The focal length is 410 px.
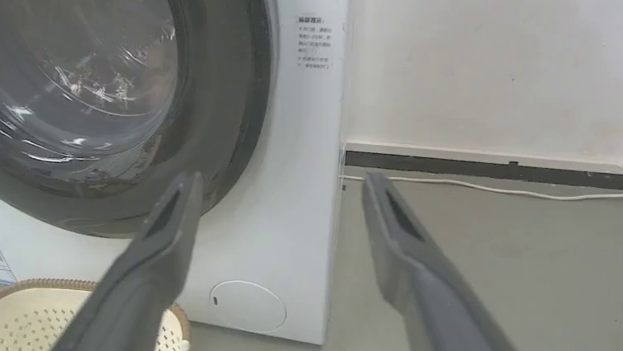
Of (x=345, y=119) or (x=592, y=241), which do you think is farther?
(x=592, y=241)

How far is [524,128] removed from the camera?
0.930m

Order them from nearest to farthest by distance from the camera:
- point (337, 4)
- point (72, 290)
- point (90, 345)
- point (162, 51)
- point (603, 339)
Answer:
1. point (90, 345)
2. point (337, 4)
3. point (162, 51)
4. point (72, 290)
5. point (603, 339)

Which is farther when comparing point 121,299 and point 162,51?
point 162,51

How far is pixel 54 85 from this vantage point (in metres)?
0.480

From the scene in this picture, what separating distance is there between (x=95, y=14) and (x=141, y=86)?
0.301 feet

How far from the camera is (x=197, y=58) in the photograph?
34.4 centimetres

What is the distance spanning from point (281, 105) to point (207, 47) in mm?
93

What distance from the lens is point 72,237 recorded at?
0.549m

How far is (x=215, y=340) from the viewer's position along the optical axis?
2.065ft

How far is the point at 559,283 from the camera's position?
2.475 ft

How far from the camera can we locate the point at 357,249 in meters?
0.808

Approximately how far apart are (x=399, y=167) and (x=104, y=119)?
0.717m

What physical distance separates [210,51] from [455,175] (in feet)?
2.636

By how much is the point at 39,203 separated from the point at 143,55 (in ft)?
0.748

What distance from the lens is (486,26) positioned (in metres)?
0.826

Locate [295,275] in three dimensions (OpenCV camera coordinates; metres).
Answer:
(-0.021, 0.129, 0.525)

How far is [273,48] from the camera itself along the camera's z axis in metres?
0.327

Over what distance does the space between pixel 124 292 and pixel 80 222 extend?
470 mm

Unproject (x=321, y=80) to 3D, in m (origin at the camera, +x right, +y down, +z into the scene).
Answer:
(0.009, -0.088, 0.374)

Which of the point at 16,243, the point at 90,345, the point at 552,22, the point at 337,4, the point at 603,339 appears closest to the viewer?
the point at 90,345

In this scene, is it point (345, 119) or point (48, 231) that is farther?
point (48, 231)

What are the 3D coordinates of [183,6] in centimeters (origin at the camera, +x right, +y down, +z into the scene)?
(-10.8, -14.3, 32.5)
